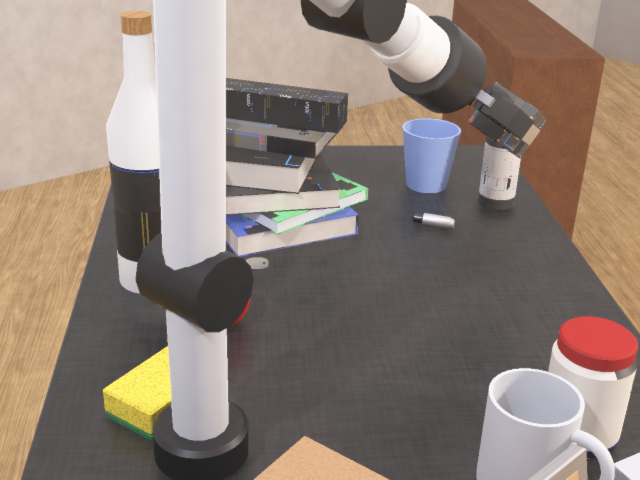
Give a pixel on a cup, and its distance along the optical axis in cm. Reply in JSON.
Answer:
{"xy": [429, 153], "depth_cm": 119.8}

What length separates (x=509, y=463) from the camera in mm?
679

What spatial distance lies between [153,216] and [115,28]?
2.28m

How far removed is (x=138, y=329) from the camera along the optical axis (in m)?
0.91

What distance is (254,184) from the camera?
1.06 m

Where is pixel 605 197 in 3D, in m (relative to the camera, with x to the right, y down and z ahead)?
(1.017, -0.151, 3.106)

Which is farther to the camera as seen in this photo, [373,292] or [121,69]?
[121,69]

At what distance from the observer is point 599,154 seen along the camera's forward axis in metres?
3.47

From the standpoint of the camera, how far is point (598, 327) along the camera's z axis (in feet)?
2.43

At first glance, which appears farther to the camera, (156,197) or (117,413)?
(156,197)

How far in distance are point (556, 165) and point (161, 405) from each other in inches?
66.59

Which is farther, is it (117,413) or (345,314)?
(345,314)

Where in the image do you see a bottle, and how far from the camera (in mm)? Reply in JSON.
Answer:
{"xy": [135, 148], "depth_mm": 890}

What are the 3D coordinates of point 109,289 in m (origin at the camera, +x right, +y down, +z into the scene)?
(-0.236, 0.055, 0.977)

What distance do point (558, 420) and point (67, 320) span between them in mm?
1801

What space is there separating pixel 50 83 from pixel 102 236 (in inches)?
80.55

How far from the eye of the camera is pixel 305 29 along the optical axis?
3542 millimetres

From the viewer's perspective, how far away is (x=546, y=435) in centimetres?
65.8

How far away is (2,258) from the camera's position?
2.58 metres
